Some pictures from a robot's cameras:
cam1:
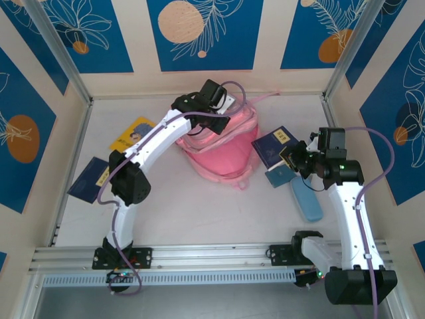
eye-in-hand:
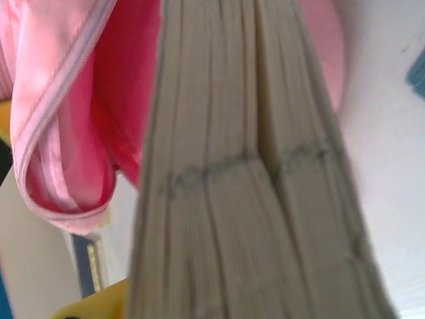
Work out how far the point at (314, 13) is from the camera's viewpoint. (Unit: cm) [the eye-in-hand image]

27.7 centimetres.

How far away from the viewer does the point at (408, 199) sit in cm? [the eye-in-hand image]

27.8 centimetres.

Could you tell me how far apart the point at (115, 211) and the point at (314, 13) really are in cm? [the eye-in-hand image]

47.1 centimetres.

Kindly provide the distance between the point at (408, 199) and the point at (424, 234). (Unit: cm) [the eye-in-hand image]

2.7 centimetres.

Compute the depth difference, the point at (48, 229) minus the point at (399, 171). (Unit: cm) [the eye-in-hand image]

59.9 centimetres.

